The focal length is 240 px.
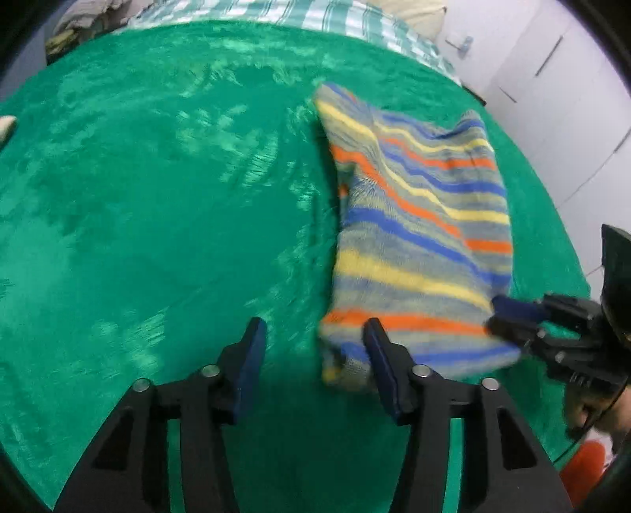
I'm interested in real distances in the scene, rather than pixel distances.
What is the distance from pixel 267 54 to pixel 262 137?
0.286 metres

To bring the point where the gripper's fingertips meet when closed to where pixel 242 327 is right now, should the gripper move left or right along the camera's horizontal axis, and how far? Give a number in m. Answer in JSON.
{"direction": "left", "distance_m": 0.034}

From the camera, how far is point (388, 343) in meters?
0.093

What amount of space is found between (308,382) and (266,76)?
334 millimetres

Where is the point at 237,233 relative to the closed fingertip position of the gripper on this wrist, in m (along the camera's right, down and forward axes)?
(-0.043, -0.050, 0.003)

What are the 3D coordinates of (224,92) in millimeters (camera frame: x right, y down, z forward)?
(-95, -181, 204)

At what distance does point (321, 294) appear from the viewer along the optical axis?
0.433 ft

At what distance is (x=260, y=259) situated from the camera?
0.430 feet

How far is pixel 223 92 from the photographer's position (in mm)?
203

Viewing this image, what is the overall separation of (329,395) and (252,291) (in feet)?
0.221

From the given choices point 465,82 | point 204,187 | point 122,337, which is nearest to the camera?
point 122,337

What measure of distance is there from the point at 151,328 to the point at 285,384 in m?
0.072

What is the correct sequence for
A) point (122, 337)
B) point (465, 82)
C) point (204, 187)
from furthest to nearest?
point (465, 82)
point (204, 187)
point (122, 337)

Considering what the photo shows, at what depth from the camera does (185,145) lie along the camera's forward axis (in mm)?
155

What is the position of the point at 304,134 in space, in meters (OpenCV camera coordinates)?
(-0.007, -0.111, 0.193)

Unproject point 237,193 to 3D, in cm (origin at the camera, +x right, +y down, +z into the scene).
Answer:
(-4.8, -4.3, 14.6)

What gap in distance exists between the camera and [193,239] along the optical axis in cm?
12.5

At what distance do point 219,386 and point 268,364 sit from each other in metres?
0.044

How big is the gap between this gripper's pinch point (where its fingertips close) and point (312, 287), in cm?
2.0

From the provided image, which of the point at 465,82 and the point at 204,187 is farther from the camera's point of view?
the point at 465,82

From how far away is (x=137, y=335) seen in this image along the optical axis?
9.4 cm

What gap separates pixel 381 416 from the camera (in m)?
0.110

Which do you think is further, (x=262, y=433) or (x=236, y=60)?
(x=236, y=60)

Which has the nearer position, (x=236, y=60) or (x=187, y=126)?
(x=187, y=126)

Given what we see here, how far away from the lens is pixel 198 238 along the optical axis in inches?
4.95

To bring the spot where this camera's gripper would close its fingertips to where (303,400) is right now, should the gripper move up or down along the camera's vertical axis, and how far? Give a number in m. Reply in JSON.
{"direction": "down", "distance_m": 0.035}

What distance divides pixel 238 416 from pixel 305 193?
13.7 centimetres
